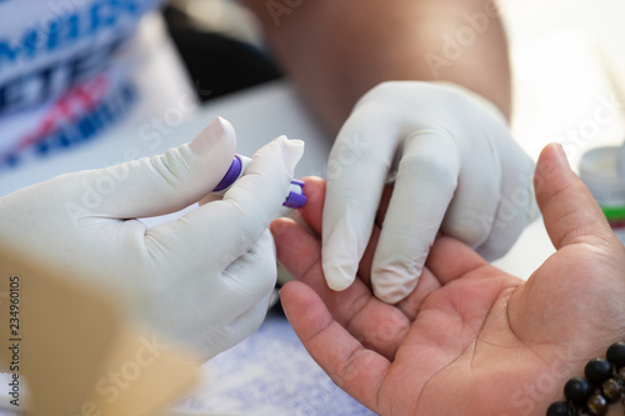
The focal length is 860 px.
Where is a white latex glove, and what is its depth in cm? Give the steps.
Location: (428, 181)
Edge pixels: (323, 251), (505, 124)
Span in pixels = sqrt((505 - 323)^2 + (251 - 124)^2) = 222 px
Actual span: about 8.7 cm
Distance from the camera = focal length * actual span / span in pixels = 860 * 8.7 / 222 = 33.7 cm
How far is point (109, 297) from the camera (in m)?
0.271
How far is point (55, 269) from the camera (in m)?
0.271
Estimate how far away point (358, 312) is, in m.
0.322
